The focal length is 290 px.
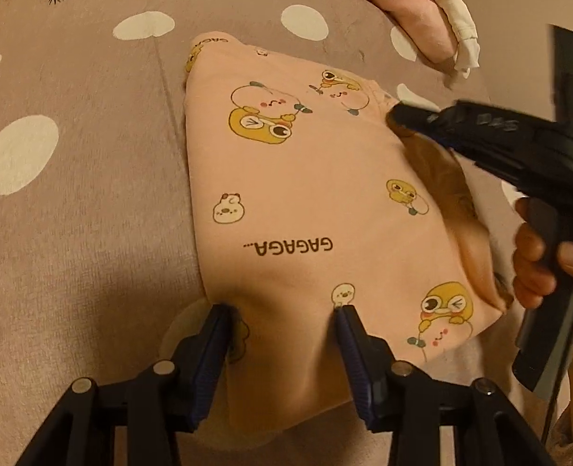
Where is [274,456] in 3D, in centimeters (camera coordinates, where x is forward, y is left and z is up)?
(9.1, 0.5, -9.0)

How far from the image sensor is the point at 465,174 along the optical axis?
0.843ft

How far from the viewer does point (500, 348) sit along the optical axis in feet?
0.524

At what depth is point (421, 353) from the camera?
126 mm

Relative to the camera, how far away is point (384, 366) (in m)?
0.077

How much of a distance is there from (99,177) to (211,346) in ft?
0.341

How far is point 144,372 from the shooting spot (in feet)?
0.229

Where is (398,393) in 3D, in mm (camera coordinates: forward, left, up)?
(67, -31, -45)

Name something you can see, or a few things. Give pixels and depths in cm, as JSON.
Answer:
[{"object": "peach garment", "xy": [312, 215], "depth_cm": 12.9}, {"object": "spotted blanket", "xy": [53, 225], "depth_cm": 10.3}]

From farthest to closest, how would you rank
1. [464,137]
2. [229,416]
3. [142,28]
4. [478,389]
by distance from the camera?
[142,28]
[464,137]
[229,416]
[478,389]

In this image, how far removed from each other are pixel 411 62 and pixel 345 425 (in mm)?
476

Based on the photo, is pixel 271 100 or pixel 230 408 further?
pixel 271 100

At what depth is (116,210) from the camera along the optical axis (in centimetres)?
12.0

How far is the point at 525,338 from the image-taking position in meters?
0.117

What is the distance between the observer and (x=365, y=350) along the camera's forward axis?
0.086m

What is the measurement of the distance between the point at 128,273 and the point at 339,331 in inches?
3.53

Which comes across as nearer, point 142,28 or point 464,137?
point 464,137

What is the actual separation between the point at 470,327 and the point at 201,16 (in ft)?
1.218
